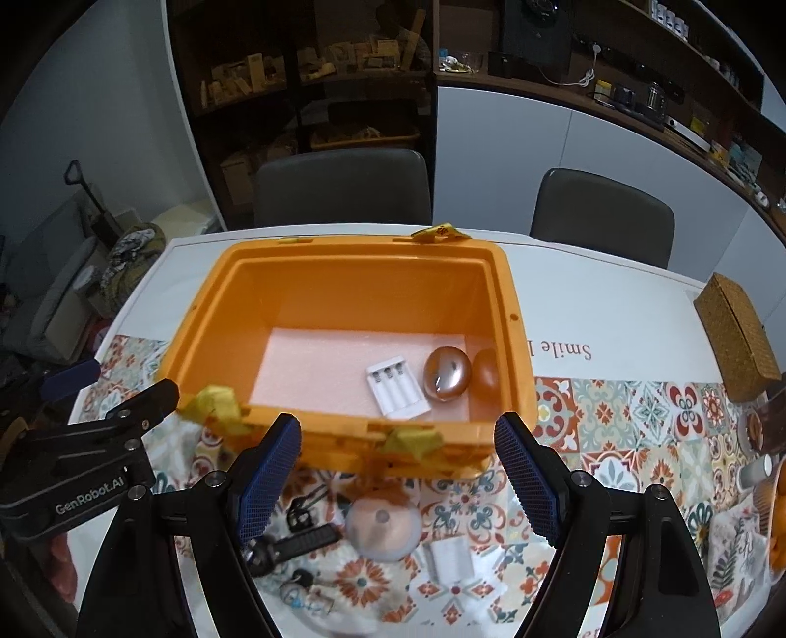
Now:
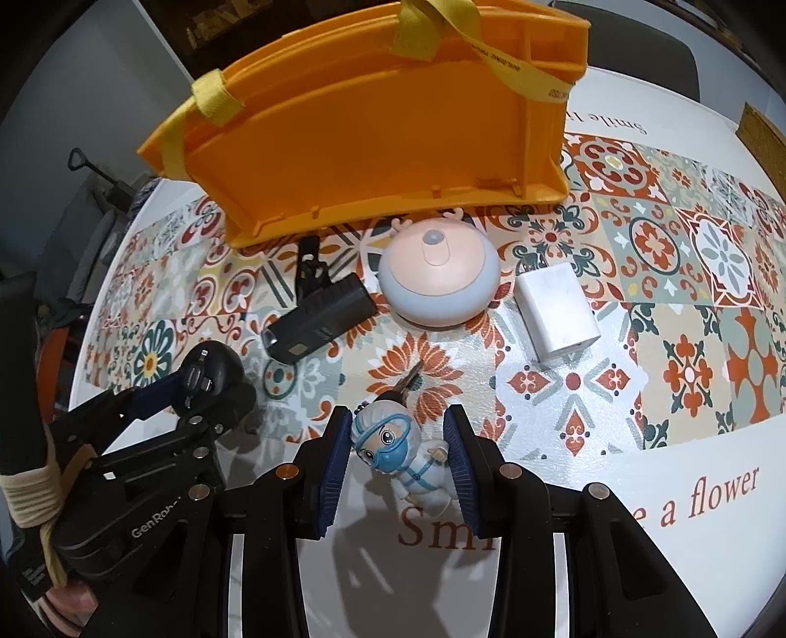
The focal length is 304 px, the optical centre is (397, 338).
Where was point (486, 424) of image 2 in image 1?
[401, 607]
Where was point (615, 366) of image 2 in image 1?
[486, 582]
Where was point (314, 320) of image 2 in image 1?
[305, 549]
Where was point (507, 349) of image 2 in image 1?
[418, 571]
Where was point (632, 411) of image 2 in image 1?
[492, 605]
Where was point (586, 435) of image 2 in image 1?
[459, 615]
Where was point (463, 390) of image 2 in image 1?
[389, 590]
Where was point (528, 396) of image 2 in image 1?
[427, 596]
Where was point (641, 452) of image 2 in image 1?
[494, 624]
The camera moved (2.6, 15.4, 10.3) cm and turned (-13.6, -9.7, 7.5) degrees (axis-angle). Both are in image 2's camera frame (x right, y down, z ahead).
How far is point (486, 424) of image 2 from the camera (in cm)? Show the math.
Match in image 1: (401, 607)
Lens distortion: too large to triangulate
Estimated depth ≈ 15.2 cm
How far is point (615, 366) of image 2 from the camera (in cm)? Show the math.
Match in image 1: (486, 582)
Lens distortion: too large to triangulate
Estimated depth ≈ 14.4 cm
